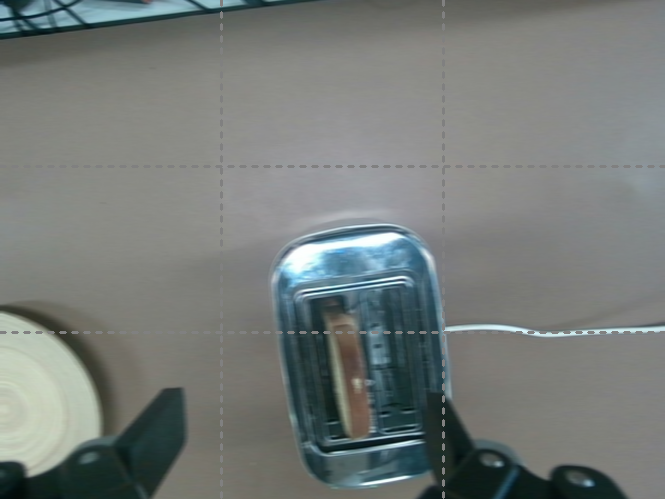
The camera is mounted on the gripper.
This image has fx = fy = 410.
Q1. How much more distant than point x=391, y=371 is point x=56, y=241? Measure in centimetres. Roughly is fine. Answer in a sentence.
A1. Behind point x=391, y=371, at a greater camera distance, sits point x=56, y=241, by 16cm.

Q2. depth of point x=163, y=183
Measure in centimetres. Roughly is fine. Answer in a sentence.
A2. Relative to the camera, point x=163, y=183 sits at a depth of 54cm.

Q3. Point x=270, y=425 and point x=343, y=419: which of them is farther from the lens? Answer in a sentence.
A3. Given point x=270, y=425 and point x=343, y=419, the farther one from the lens is point x=270, y=425.

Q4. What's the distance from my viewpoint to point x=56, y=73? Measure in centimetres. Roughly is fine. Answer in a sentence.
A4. The camera sees point x=56, y=73 at a depth of 53cm.

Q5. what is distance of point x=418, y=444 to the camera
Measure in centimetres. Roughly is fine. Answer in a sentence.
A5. The photo places point x=418, y=444 at a depth of 39cm.

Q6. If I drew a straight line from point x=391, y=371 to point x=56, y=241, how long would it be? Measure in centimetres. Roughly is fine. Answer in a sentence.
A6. The distance separating point x=391, y=371 and point x=56, y=241 is roughly 48cm.

